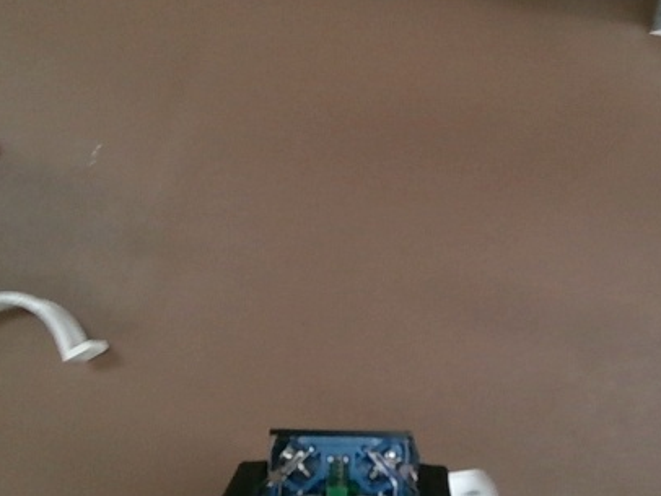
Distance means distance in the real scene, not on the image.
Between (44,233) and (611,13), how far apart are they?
1.847 feet

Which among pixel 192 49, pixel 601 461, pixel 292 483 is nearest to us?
pixel 292 483

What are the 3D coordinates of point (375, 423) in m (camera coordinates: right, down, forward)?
(0.036, 0.141, 0.498)

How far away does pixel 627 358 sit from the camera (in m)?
0.464

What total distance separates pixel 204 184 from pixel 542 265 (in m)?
0.313

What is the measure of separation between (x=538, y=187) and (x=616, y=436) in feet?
0.685

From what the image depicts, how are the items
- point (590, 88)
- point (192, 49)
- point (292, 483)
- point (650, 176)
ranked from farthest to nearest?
point (192, 49) > point (590, 88) > point (650, 176) > point (292, 483)

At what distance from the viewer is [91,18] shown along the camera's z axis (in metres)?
0.687

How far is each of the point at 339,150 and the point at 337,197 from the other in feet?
0.149

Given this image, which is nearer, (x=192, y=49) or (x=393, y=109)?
(x=393, y=109)

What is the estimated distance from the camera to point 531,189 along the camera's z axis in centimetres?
52.1

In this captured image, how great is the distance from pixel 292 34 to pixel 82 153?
0.235m

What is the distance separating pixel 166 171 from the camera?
24.06 inches

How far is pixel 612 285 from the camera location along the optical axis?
1.583 ft

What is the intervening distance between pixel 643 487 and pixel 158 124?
1.734 feet

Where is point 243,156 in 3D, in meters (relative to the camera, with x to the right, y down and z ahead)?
(-0.079, -0.084, 0.596)

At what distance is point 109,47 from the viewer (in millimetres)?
670

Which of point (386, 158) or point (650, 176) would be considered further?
point (386, 158)

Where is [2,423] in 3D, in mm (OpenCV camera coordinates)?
(-290, 157, 579)

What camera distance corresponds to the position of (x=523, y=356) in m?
0.484

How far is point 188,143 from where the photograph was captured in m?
0.615

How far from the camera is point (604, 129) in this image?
520 millimetres

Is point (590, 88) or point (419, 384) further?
point (590, 88)
